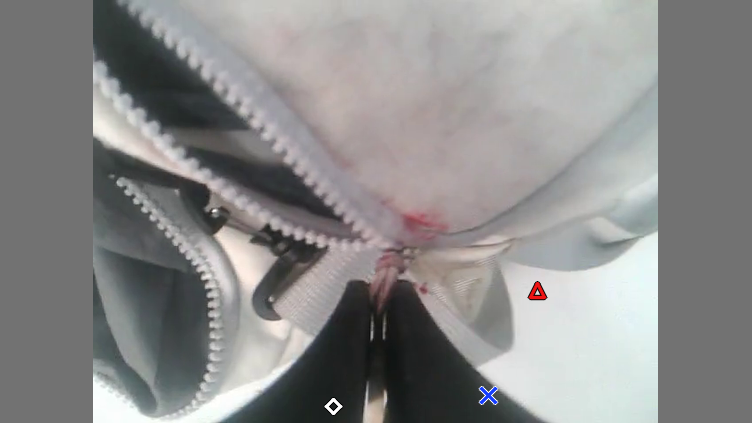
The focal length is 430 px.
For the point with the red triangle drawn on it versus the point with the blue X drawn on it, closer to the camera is the point with the blue X drawn on it.
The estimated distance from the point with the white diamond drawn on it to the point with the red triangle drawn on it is 10 in.
